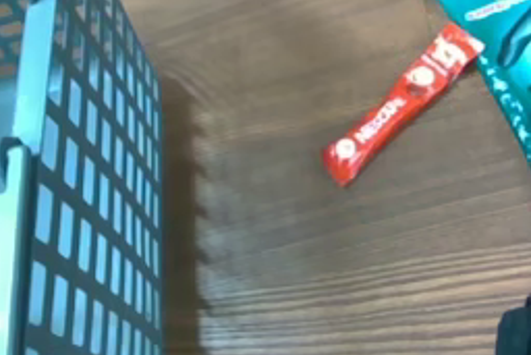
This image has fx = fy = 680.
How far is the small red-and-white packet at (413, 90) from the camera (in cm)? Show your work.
Actual span ≈ 15.2 cm
Opposite edges: (332, 174), (467, 36)
Span in the image = √((467 - 332)² + (174 - 36)²) = 193 px
Depth = focal length × actual span / span in the image = 680 × 15.2 / 193 = 53.6 cm
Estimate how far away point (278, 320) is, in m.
0.480
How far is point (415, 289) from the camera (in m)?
0.459
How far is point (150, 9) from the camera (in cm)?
67.2
